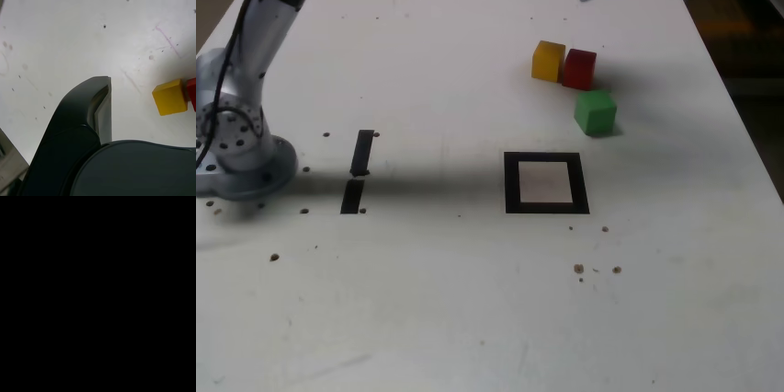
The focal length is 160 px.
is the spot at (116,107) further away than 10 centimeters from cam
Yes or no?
Yes.

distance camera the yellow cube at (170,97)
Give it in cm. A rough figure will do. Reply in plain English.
22 centimeters or so.

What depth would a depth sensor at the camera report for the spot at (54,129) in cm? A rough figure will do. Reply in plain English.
Depth: 8 centimeters.

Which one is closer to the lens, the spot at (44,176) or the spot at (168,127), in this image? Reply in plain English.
The spot at (44,176) is nearer.

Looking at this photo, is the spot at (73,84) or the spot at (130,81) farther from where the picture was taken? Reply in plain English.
Probably the spot at (73,84).

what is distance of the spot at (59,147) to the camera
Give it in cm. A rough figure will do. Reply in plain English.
Approximately 7 centimeters.

